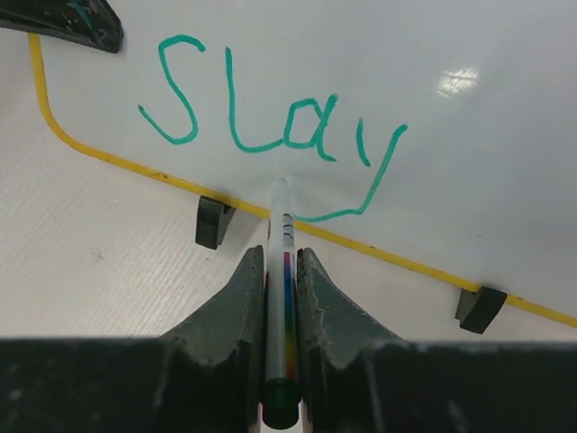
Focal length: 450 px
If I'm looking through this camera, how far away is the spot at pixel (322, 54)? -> The depth is 7.5 inches.
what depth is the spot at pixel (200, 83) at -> Around 8.4 inches.
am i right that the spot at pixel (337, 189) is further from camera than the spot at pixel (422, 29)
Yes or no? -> Yes
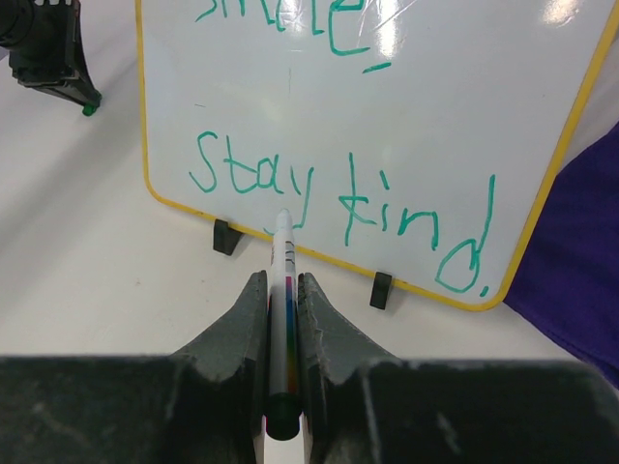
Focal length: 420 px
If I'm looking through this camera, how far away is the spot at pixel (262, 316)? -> The depth is 4.0 inches.
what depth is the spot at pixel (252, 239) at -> Around 16.2 inches.
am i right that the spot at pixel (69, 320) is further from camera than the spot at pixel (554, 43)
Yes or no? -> Yes
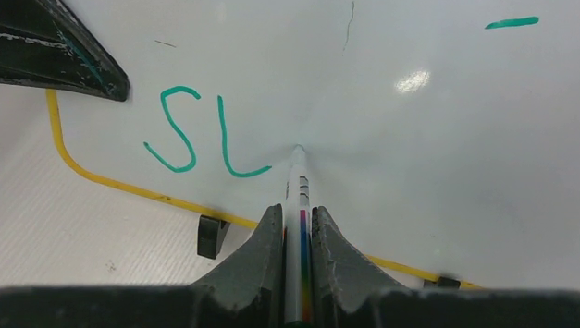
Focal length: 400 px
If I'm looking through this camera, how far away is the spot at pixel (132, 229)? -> The depth is 11.3 inches.
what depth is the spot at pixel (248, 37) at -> Around 7.7 inches.
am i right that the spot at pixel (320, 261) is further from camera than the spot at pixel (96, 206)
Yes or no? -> No
